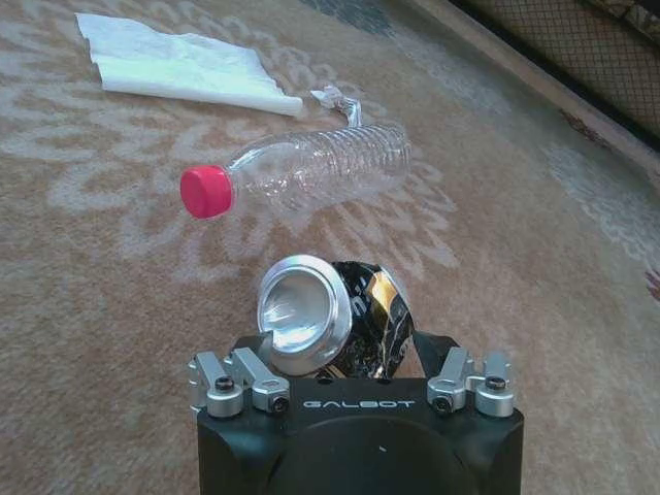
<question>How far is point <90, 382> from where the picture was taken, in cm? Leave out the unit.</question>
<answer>18.1</answer>
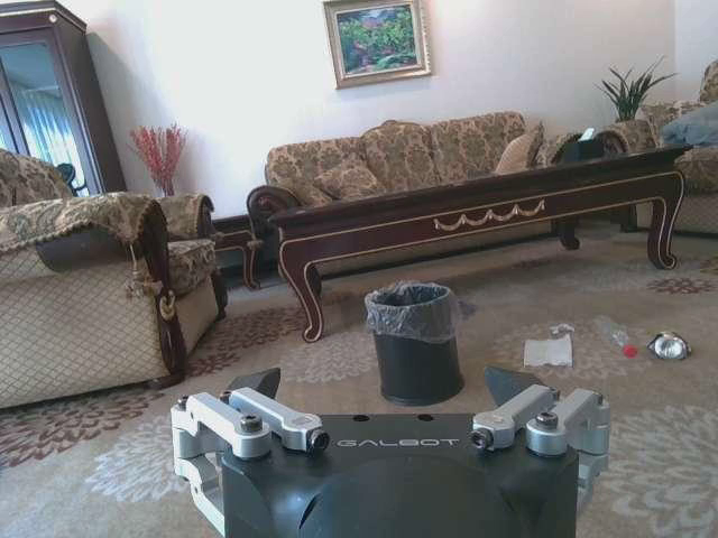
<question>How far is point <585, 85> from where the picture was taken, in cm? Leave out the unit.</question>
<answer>374.4</answer>
